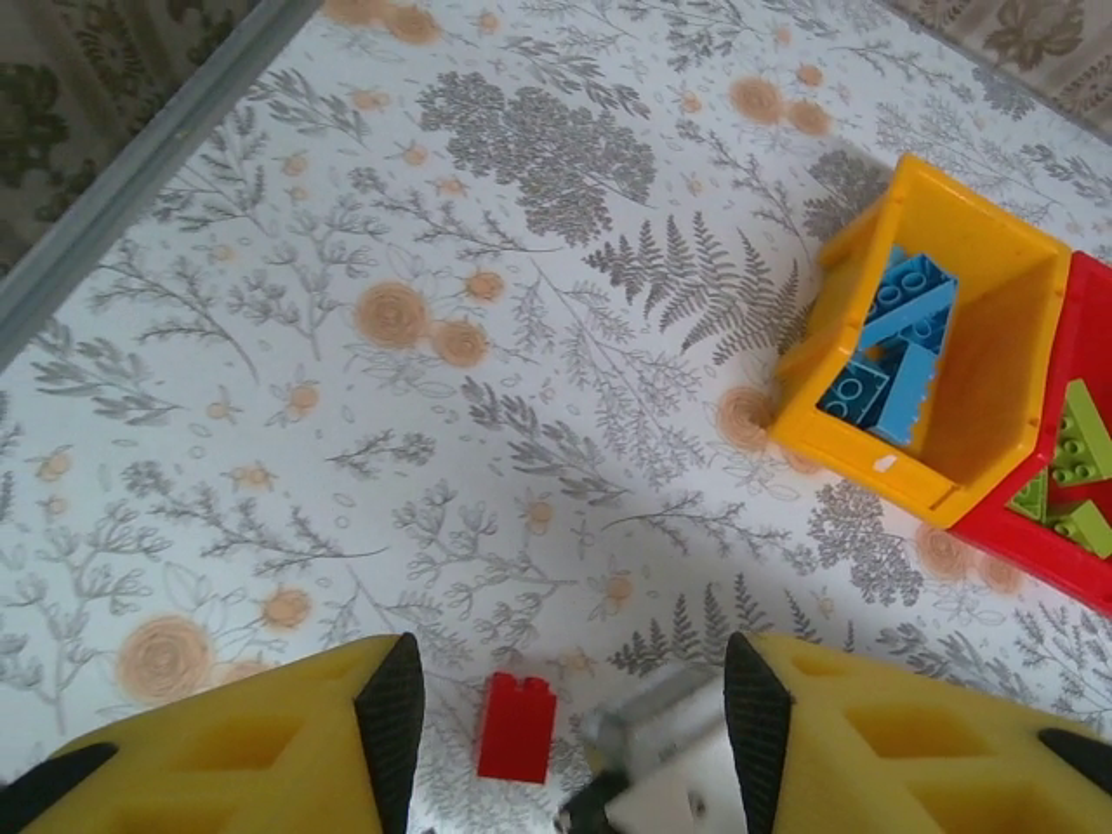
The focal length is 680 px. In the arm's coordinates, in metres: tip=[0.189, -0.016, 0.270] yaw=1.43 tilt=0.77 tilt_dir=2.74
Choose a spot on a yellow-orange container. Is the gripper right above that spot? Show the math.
Yellow-orange container: pixel (982, 409)
Where the gripper would land: (444, 632)
Error right in the image ≈ 0.302 m
Error up in the image ≈ 0.120 m
Image right, in the arm's axes = (cos(yaw), sin(yaw)) = (cos(1.43), sin(1.43)) = (0.140, 0.990)
Image up, in the arm's axes = (-sin(yaw), cos(yaw)) = (-0.990, 0.140)
Move = error right × image right + error up × image up = 0.302 × (0.140, 0.990) + 0.120 × (-0.990, 0.140) = (-0.077, 0.316) m
Target = tip + move = (0.189, -0.016) + (-0.077, 0.316) = (0.112, 0.300) m
Distance to move = √((-0.077)² + 0.316²) = 0.325 m
Lined up (within 0.02 m)? 0.325 ≥ 0.02, so no
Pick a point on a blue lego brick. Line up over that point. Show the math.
Blue lego brick: pixel (890, 421)
Where the gripper would land: (444, 632)
Error right in the image ≈ 0.248 m
Error up in the image ≈ 0.113 m
Image right, in the arm's axes = (cos(yaw), sin(yaw)) = (cos(1.43), sin(1.43)) = (0.140, 0.990)
Image up, in the arm's axes = (-sin(yaw), cos(yaw)) = (-0.990, 0.140)
Move = error right × image right + error up × image up = 0.248 × (0.140, 0.990) + 0.113 × (-0.990, 0.140) = (-0.077, 0.261) m
Target = tip + move = (0.189, -0.016) + (-0.077, 0.261) = (0.112, 0.245) m
Distance to move = √((-0.077)² + 0.261²) = 0.272 m
Lined up before moving (within 0.02 m)? 0.272 ≥ 0.02, so no
